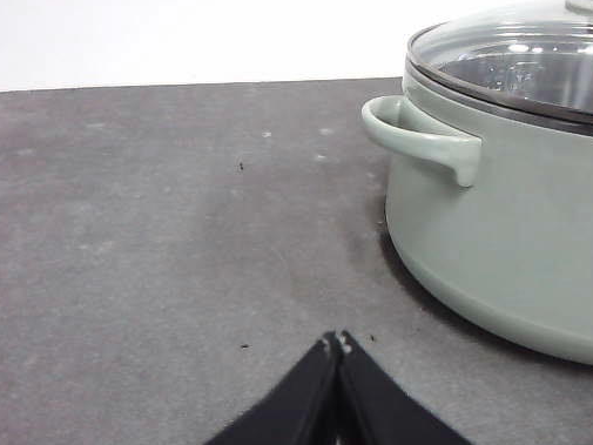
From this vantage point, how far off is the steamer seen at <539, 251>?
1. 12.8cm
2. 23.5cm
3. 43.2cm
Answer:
2
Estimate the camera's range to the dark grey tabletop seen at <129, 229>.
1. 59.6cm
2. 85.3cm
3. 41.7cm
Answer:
3
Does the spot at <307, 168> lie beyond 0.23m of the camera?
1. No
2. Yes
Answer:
2
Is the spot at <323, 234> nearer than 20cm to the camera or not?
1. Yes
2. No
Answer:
2
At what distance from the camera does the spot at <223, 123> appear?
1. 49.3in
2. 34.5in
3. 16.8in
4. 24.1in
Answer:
4
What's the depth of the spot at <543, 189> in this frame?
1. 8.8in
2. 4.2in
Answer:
1
